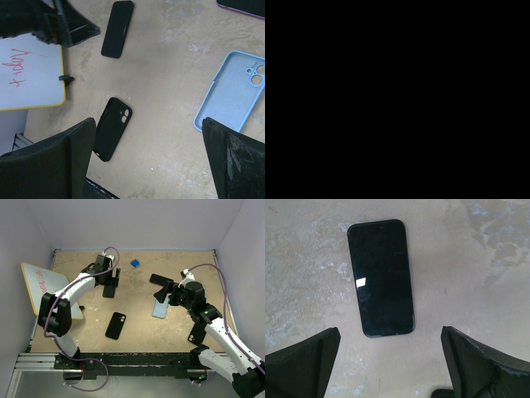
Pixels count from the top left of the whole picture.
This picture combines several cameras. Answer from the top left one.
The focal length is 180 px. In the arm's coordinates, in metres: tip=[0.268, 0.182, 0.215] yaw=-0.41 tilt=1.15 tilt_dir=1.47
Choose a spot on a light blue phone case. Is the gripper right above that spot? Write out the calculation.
Light blue phone case: at (237, 89)
Spot straight below the gripper: (214, 126)
Gap right in the image ≈ 0.043 m
Gap up in the image ≈ 0.060 m
Image right, in the arm's axes = (cos(yaw), sin(yaw)) = (cos(-0.41), sin(-0.41)) = (0.917, -0.399)
Image up, in the arm's axes = (-sin(yaw), cos(yaw)) = (0.399, 0.917)
Move = gap right · image right + gap up · image up = 0.043 · (0.917, -0.399) + 0.060 · (0.399, 0.917) = (0.063, 0.038) m
Goal = tip + move = (0.268, 0.182) + (0.063, 0.038) = (0.331, 0.220) m
Distance to move = √(0.063² + 0.038²) = 0.074 m
Lined up (within 0.02 m)? 0.074 ≥ 0.02, so no
